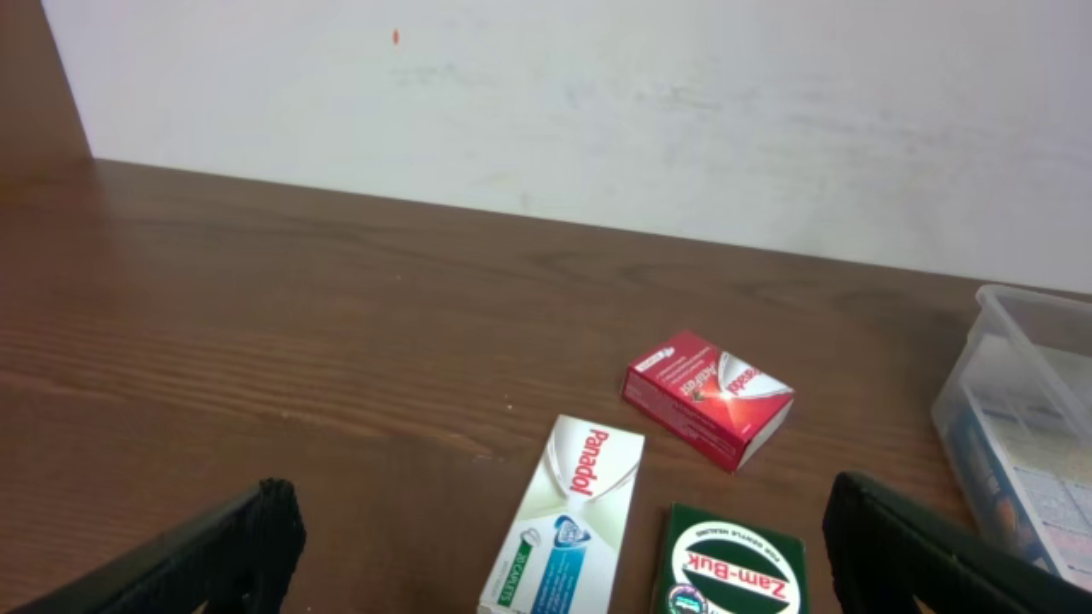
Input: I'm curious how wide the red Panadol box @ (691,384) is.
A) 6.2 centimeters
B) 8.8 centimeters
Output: B
